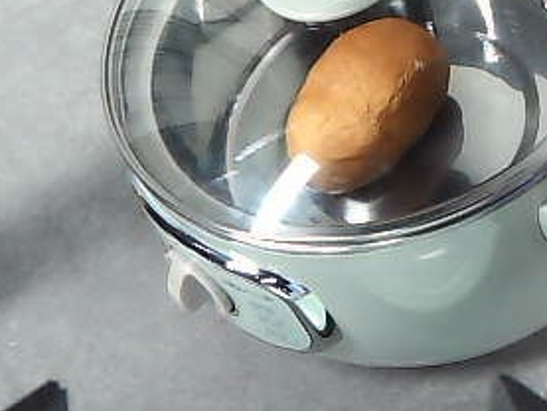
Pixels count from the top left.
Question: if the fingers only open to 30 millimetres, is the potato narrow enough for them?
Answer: No

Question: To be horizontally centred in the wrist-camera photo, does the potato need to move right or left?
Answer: Left

